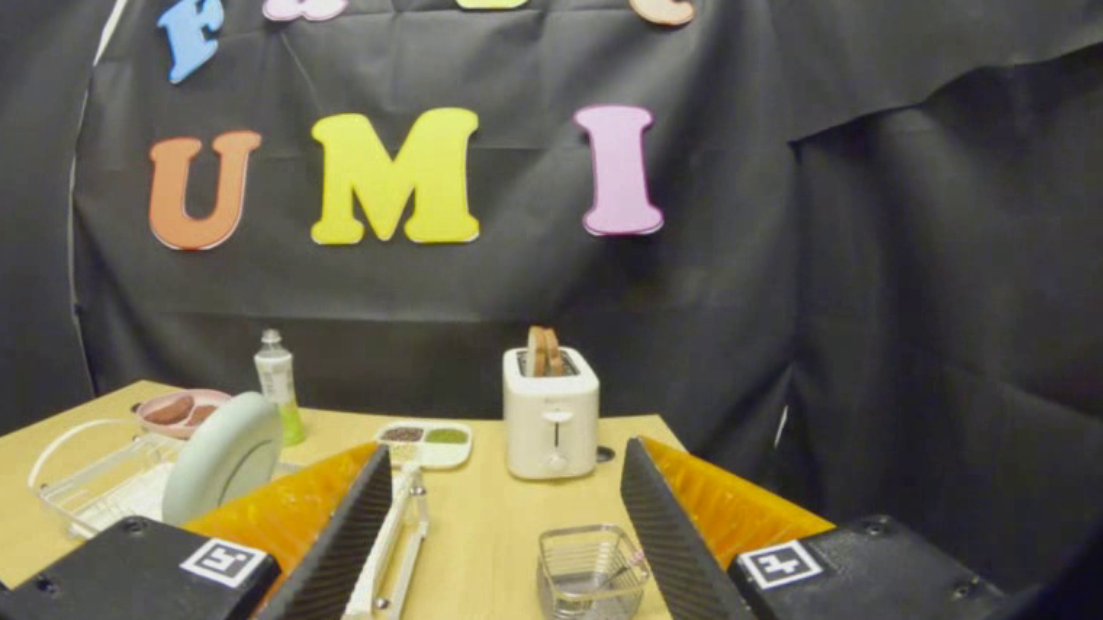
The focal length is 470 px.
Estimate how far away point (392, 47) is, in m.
0.910
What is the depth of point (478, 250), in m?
0.929
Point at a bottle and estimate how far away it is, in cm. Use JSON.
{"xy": [275, 360], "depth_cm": 66.6}
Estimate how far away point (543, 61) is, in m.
0.935
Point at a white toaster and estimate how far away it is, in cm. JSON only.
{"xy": [552, 404], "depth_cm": 57.9}
